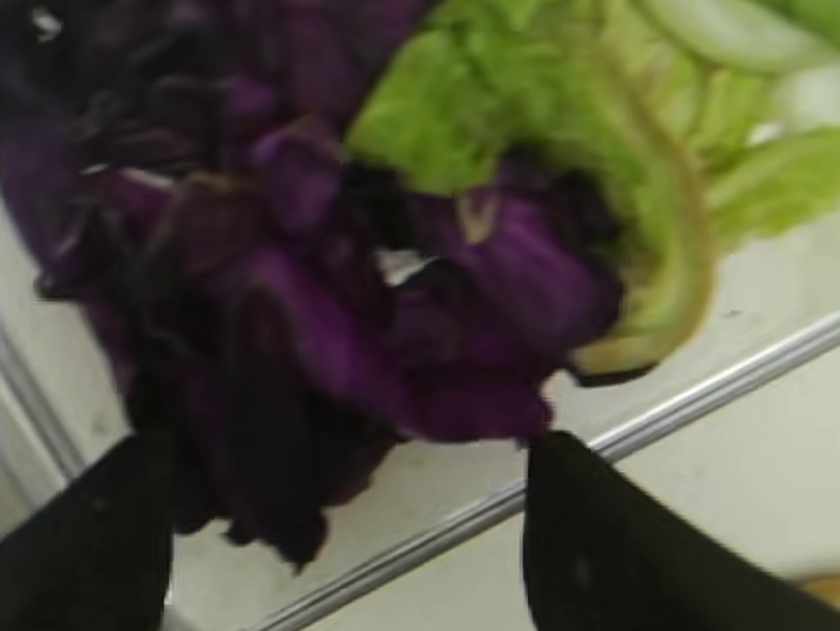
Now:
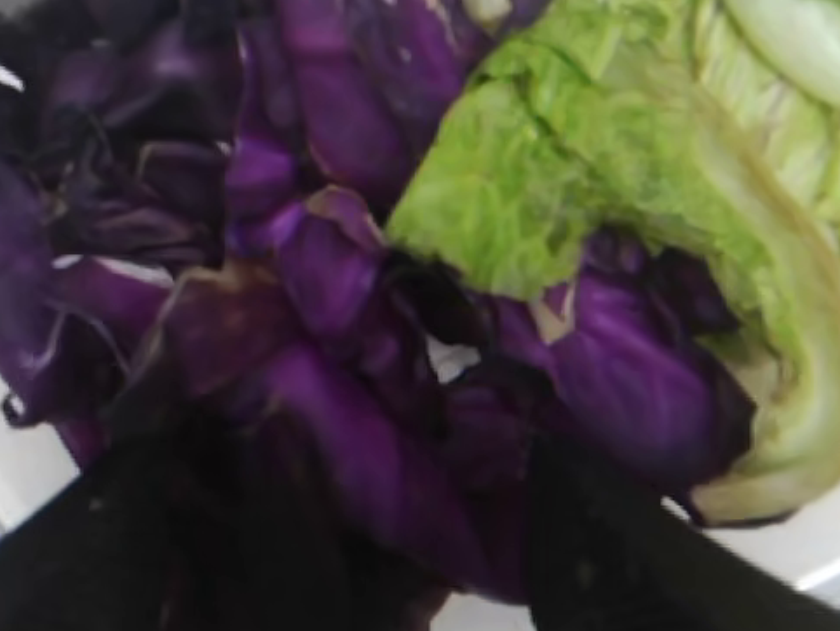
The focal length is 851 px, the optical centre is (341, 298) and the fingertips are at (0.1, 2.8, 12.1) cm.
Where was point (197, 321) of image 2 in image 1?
[195, 215]
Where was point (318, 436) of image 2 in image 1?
[286, 315]
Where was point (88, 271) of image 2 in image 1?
[109, 177]
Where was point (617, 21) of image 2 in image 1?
out of view
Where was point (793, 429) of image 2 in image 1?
[654, 306]
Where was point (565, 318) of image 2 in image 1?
[484, 222]
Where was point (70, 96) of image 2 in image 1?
[103, 39]
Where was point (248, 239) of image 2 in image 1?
[237, 157]
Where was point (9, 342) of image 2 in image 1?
[43, 234]
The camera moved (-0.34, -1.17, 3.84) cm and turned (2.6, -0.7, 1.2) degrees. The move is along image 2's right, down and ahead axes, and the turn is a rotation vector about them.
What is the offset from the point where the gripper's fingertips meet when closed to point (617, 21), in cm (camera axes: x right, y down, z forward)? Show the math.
In image 1: out of view, so can't triangulate
Depth by eye ≈ 12.9 cm
Right of the camera = (x − centre x) × depth / focal length = (617 − 341) × 12.9 / 851 = 4.2 cm
Down from the camera = (y − centre y) × depth / focal length = (21 − 298) × 12.9 / 851 = -4.2 cm
From the fingertips = (right, down, depth) − fingertips = (4.2, -4.2, 12.9) − (0.1, 2.8, 12.1) = (4.1, -7.0, 0.8) cm
Between the fingers? no
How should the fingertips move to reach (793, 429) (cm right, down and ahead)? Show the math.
In image 1: (654, 306)
Lens distortion: small
Corrected for the turn = (654, 306) rotated by (-2.6, 0.7, -1.2) degrees = (667, 338)
Disparity in x = 667 − 793 = -126 px
Pixels from centre = 667 − 341 = 326 px
Depth = (focal length × move right − pixels from centre × move ahead) / disparity = (851 × (-0.34) − 326 × 3.84) / (-126) = (-289.34 − 1251.84) / (-126) = -1541.18 / (-126) = 12.2 cm
Right of the camera = (x − centre x) × depth / focal length = (793 − 341) × 12.2 / 851 = 6.5 cm
Down from the camera = (y − centre y) × depth / focal length = (429 − 298) × 12.2 / 851 = 1.9 cm
From the fingertips = (right, down, depth) − fingertips = (6.5, 1.9, 12.2) − (0.1, 2.8, 12.1) = (6.4, -0.9, 0.1) cm
Between the fingers? no
